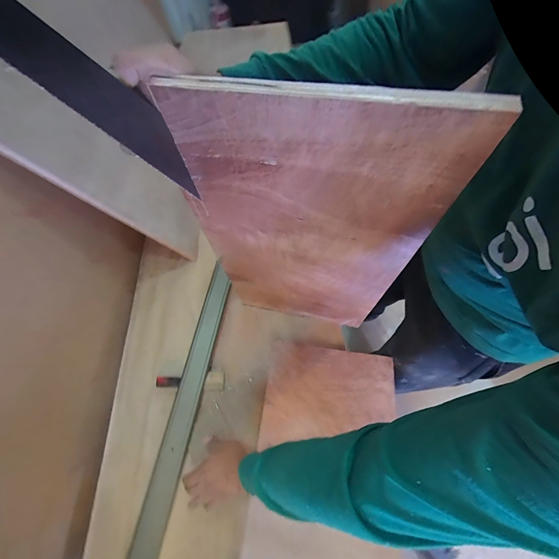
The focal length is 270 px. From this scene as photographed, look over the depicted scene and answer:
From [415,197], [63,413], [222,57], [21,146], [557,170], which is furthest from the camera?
[222,57]

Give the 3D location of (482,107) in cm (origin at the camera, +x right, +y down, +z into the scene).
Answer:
(15.5, -13.1, 20.4)

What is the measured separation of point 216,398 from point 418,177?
62.6 cm

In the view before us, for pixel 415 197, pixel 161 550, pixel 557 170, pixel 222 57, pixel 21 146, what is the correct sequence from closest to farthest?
1. pixel 557 170
2. pixel 415 197
3. pixel 21 146
4. pixel 161 550
5. pixel 222 57

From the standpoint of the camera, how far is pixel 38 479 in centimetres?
56.9

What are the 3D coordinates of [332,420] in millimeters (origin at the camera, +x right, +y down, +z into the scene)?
(127, 335, 633)

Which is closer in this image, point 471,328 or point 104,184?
point 471,328

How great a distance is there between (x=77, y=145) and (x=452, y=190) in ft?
1.944

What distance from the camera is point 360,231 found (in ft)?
1.181

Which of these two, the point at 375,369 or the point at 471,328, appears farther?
the point at 375,369

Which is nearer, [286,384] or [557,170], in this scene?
[557,170]

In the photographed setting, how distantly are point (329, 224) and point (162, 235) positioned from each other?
558mm

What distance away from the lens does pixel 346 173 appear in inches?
11.00

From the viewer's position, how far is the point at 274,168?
0.297 meters

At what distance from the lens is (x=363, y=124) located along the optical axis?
0.754 ft

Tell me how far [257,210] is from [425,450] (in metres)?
0.318

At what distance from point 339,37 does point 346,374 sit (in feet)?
2.103

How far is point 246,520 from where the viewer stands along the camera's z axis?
55.7cm

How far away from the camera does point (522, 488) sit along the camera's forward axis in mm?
161

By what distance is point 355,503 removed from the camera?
260mm

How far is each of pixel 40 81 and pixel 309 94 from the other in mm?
180

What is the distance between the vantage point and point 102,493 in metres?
0.561

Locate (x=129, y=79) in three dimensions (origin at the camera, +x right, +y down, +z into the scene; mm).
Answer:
(-126, -168, 223)
